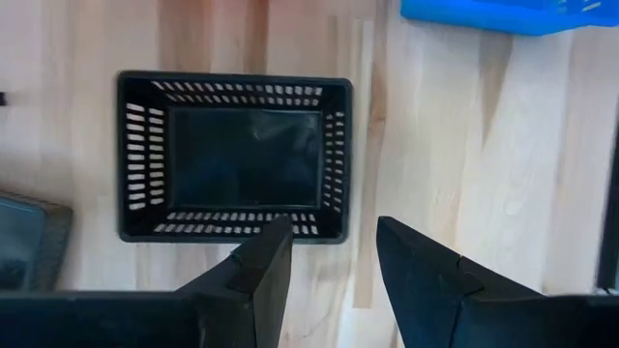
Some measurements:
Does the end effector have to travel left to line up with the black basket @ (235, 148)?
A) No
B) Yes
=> B
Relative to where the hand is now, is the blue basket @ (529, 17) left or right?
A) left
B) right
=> B
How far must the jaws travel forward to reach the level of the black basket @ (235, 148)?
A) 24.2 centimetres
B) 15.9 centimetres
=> B
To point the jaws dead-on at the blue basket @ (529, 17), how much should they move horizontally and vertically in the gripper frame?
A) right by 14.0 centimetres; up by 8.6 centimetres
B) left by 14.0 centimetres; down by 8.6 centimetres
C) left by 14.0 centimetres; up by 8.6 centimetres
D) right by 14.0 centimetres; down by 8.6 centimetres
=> A
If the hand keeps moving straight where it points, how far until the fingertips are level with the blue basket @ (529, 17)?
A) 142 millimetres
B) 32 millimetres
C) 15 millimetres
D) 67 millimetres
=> A
